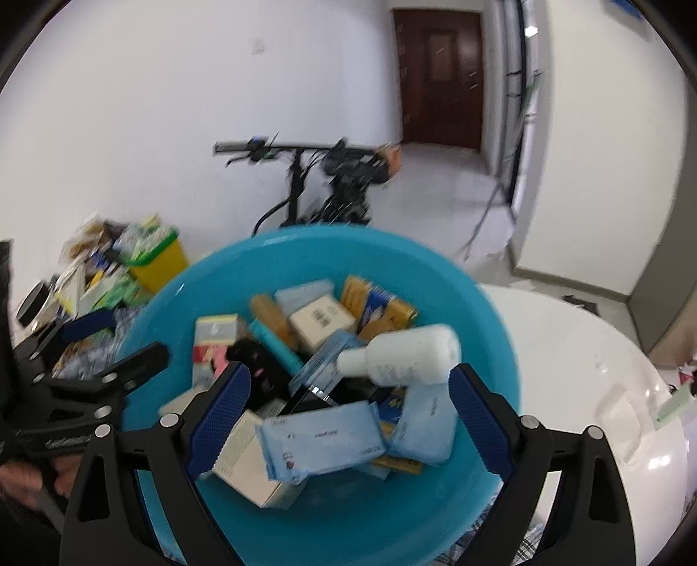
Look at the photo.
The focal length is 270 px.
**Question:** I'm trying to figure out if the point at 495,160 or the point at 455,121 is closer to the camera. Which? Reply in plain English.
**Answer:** The nearer one is the point at 495,160.

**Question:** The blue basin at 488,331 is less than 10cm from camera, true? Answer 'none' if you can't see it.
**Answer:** no

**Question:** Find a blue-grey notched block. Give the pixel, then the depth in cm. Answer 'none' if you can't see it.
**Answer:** none

